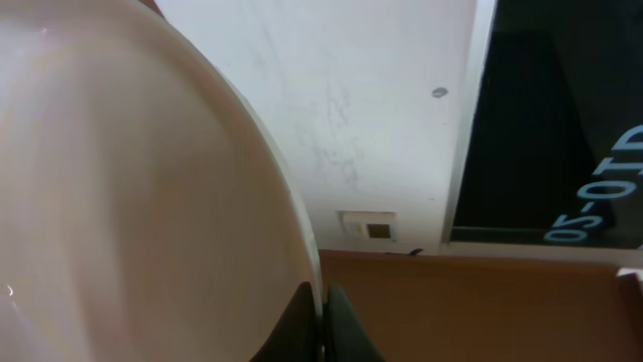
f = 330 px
Q1. Tell me how far into the scene the point at (354, 32) sits, measured from the camera. Measure in centimetres.
A1. 38.5 cm

Q2. Tell me how far into the scene the point at (196, 340) sits, measured from the camera. Measure in centimetres.
A2. 13.1 cm

Q3. Tell me how far into the scene the point at (536, 130) sits, measured from the camera. Measure in centimetres.
A3. 50.9 cm

